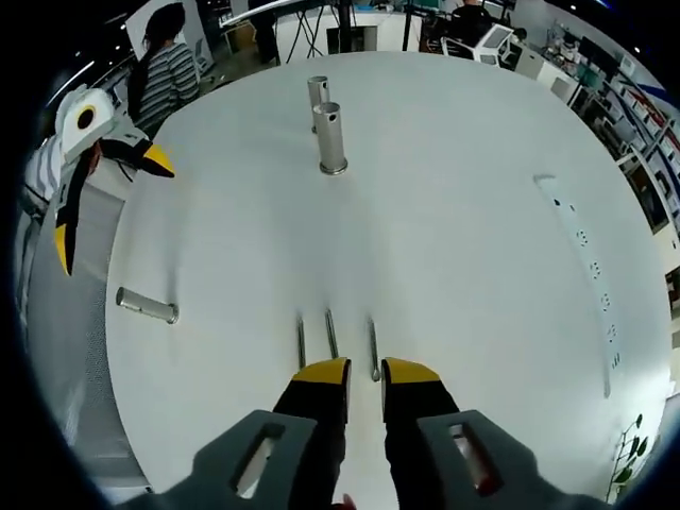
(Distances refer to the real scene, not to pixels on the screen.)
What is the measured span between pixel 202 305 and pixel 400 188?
0.191m

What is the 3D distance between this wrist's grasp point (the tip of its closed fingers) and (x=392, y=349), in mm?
24

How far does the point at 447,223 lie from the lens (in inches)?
6.66

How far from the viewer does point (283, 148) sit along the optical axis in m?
0.209

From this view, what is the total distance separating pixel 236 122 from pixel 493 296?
0.362m

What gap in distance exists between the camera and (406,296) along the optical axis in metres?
0.149

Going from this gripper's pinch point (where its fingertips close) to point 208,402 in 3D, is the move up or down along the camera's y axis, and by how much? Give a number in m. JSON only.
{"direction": "down", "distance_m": 0.047}

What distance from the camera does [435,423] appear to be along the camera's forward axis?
0.054 metres

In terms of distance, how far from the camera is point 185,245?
0.170 meters

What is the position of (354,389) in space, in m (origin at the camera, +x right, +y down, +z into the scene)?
(0.000, 0.082, 0.127)

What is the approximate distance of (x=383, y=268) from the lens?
15.7 centimetres

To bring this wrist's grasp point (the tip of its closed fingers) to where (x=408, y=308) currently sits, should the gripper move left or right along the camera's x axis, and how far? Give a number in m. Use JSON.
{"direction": "right", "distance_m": 0.033}

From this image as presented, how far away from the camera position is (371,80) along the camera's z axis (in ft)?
0.892

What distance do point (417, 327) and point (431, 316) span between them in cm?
1.3

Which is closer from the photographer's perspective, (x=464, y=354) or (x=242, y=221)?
(x=464, y=354)

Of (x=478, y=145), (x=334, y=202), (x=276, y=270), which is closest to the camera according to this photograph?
(x=276, y=270)

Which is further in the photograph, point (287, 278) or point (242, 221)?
point (242, 221)

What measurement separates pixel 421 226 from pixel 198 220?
20.5cm

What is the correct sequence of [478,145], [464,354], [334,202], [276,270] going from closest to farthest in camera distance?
[464,354], [276,270], [334,202], [478,145]

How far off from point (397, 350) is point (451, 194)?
13.6cm

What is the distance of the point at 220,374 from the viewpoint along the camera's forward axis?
0.129m

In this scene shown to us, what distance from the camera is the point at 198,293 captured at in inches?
6.00

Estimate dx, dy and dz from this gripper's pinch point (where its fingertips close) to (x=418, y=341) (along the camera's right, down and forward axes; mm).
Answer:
(38, -8, 12)

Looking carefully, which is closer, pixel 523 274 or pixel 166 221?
pixel 523 274

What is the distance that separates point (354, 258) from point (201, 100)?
1.636ft

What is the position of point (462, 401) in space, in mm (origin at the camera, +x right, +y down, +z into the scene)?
(74, 97, 119)

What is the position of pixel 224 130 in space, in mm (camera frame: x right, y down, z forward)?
(-180, -181, 238)
